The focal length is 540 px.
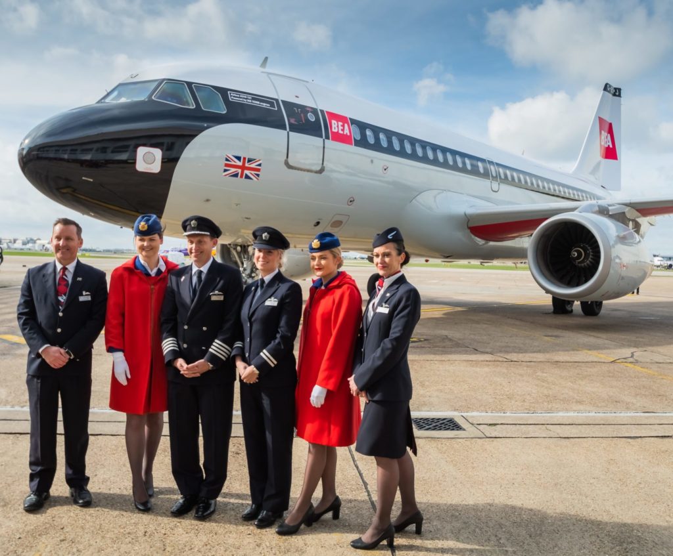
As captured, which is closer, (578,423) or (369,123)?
(578,423)

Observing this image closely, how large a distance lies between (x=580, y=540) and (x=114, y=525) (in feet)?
7.46

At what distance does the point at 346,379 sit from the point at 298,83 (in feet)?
21.4

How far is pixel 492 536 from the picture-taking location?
2631 mm

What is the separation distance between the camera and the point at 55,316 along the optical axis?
3.07m

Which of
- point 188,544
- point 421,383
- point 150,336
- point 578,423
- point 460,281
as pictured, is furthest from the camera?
point 460,281

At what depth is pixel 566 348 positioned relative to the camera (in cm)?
790

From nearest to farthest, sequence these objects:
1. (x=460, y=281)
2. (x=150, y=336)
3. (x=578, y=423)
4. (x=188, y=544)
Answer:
(x=188, y=544) < (x=150, y=336) < (x=578, y=423) < (x=460, y=281)

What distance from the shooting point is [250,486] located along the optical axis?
2902mm

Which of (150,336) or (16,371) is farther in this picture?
(16,371)

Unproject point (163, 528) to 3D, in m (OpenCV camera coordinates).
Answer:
(-0.86, 1.24, 2.67)

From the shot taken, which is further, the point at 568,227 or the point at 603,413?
the point at 568,227

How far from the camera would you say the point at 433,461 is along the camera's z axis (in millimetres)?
3535

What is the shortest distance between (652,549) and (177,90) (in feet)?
22.4

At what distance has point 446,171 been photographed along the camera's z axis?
10391 millimetres

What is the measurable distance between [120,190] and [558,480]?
18.3 feet

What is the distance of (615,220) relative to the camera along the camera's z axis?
943 cm

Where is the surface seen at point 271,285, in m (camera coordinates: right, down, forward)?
(-0.36, 0.04, 2.99)

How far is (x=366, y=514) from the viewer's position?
2.86 m

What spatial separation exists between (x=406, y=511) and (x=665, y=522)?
1344mm

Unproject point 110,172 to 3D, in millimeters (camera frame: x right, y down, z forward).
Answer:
(-2642, -1238, 6316)

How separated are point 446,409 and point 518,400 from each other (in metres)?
0.78

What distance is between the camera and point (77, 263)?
3.21 metres
